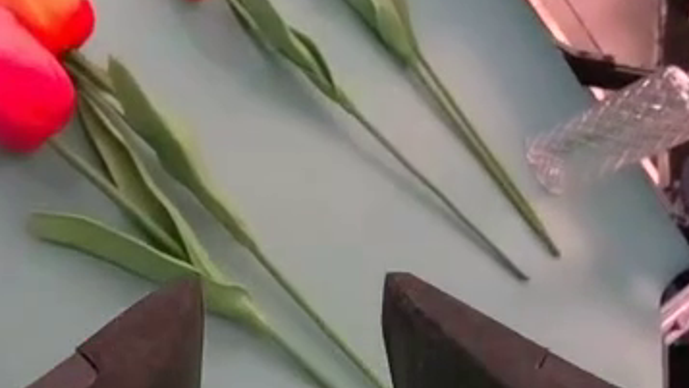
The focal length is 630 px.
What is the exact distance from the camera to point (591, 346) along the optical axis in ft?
1.55

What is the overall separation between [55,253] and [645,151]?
43.2 cm

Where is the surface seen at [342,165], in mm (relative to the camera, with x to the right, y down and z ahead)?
(-2, -16, 343)

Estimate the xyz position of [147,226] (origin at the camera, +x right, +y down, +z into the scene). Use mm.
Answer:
(-73, 12, 225)

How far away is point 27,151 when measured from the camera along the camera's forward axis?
19.6 cm

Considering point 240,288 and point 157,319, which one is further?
point 240,288

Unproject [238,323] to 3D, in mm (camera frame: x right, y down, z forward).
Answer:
(-43, 52, 247)

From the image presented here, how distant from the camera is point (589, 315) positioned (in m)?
0.49

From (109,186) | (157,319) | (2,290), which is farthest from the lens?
(109,186)

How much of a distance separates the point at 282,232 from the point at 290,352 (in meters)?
0.06

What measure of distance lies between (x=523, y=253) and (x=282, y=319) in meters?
0.24

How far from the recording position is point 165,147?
0.772 ft

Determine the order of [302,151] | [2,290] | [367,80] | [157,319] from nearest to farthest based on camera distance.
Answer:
[157,319], [2,290], [302,151], [367,80]

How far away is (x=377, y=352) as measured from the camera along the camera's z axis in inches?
11.93

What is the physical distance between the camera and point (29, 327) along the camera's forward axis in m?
0.18

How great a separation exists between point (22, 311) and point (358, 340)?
0.16 metres

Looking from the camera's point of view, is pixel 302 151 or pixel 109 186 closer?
pixel 109 186

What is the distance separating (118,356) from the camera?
0.07 m

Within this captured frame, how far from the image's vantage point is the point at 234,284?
9.45 inches

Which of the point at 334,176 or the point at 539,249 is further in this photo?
the point at 539,249

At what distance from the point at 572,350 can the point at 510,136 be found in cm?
16.7

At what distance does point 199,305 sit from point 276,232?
7.41 inches

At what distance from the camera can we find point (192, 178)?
0.800 ft
